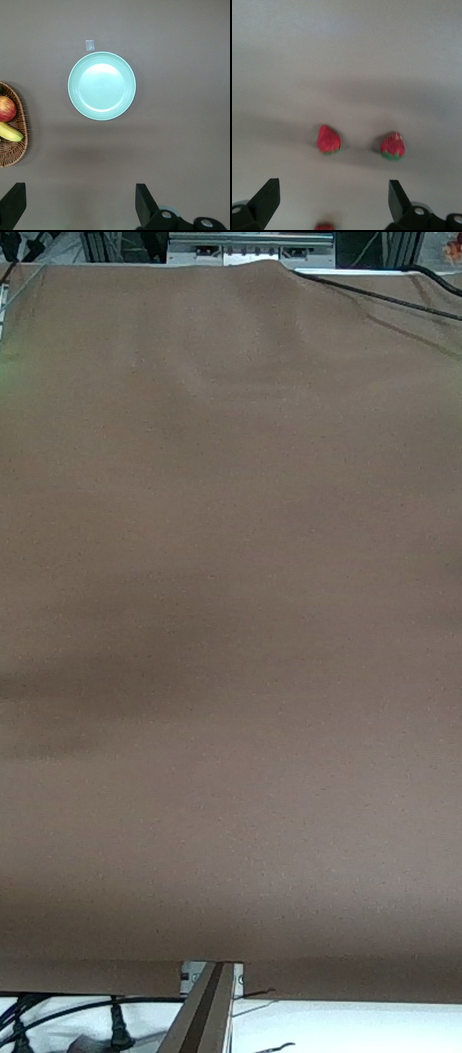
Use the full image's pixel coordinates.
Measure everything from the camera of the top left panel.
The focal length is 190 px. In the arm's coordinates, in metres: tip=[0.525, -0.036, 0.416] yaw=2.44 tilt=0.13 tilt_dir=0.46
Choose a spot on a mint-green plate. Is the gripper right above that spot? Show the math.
Mint-green plate: pixel (101, 85)
Spot straight below the gripper: (96, 109)
Gap right in the picture ≈ 0.015 m
Gap up in the picture ≈ 0.072 m
Picture right, in the arm's axes = (cos(yaw), sin(yaw)) = (cos(2.44), sin(2.44)) = (-0.764, 0.645)
Picture up, in the arm's axes = (-sin(yaw), cos(yaw)) = (-0.645, -0.764)
Move = gap right * picture right + gap up * picture up = 0.015 * (-0.764, 0.645) + 0.072 * (-0.645, -0.764) = (-0.058, -0.045) m
New position = tip + move = (0.525, -0.036) + (-0.058, -0.045) = (0.467, -0.081) m
Distance to move = sqrt((-0.058)^2 + (-0.045)^2) = 0.073 m
Lined up (within 0.02 m)? 0.073 >= 0.02, so no
